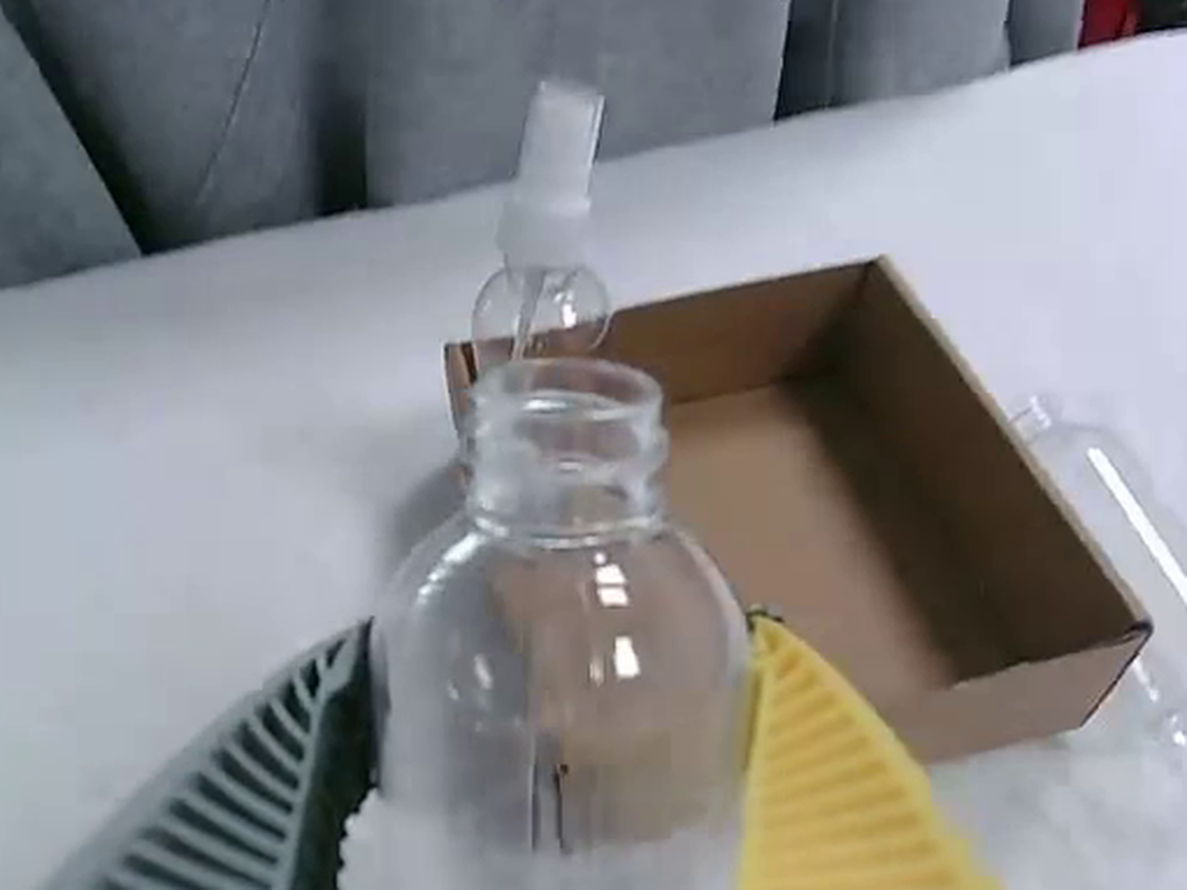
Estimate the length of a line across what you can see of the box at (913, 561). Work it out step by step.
Physical size: about 17.2 cm
Edge pixels: (710, 290), (1046, 738)
Apparent size = sqrt((1046 - 710)^2 + (738 - 290)^2) = 560 px
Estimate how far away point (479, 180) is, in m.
0.503
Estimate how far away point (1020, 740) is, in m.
0.291
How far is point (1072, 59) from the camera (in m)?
0.529
